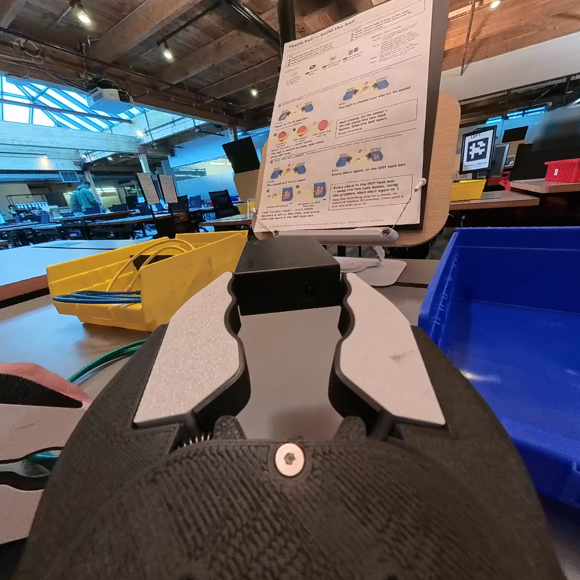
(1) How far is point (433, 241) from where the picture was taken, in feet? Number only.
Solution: 5.8
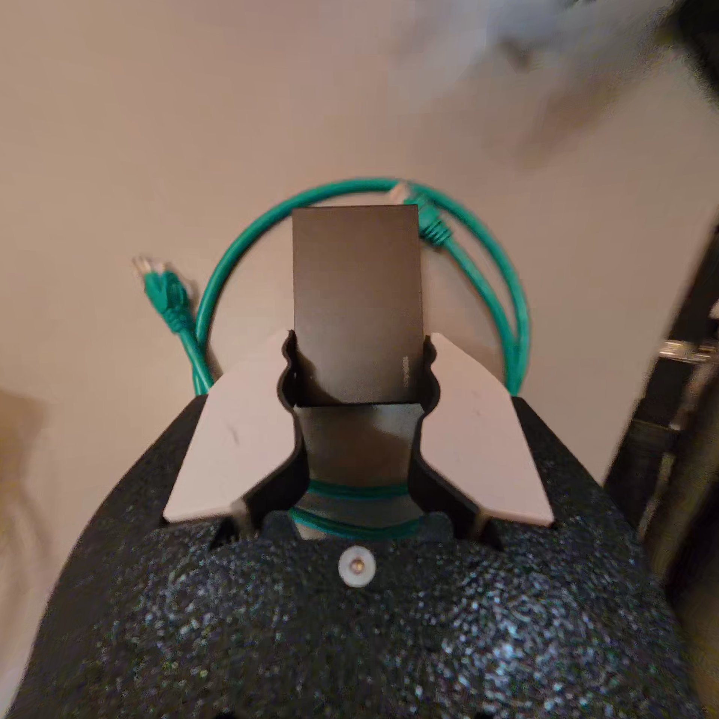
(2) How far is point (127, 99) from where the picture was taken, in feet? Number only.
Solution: 0.5
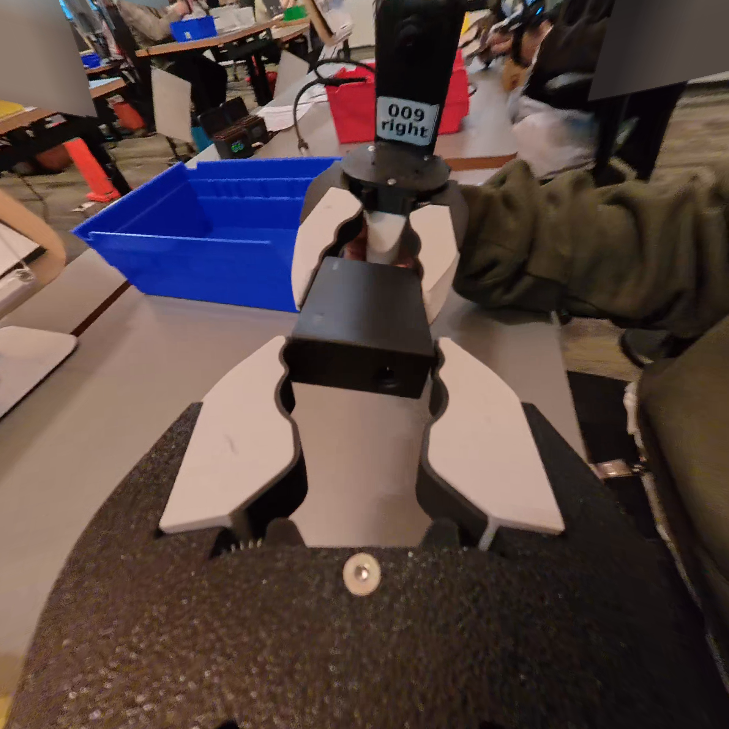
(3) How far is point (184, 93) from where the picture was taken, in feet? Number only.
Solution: 8.5
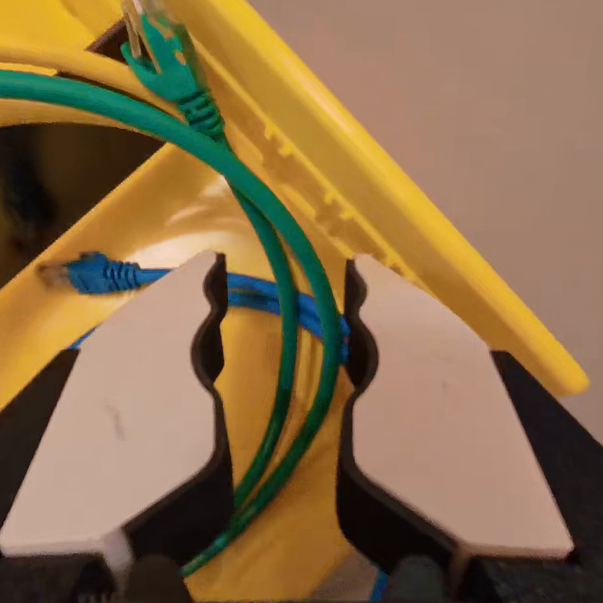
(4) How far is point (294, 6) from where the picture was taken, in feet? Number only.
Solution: 0.7
